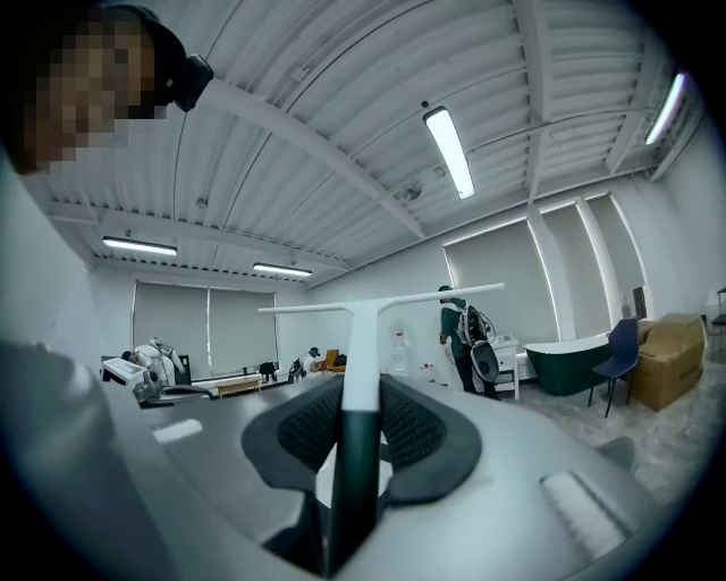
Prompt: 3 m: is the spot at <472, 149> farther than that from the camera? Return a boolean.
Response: false

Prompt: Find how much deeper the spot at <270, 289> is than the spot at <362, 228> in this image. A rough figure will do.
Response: around 1.7 m

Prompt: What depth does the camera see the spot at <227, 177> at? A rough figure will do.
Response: around 1.3 m

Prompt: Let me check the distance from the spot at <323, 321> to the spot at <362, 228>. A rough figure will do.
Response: around 3.0 m

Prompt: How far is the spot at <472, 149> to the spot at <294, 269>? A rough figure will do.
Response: around 3.3 m

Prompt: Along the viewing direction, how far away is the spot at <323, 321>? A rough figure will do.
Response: around 4.8 m

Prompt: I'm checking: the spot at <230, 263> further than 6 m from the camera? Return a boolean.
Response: false

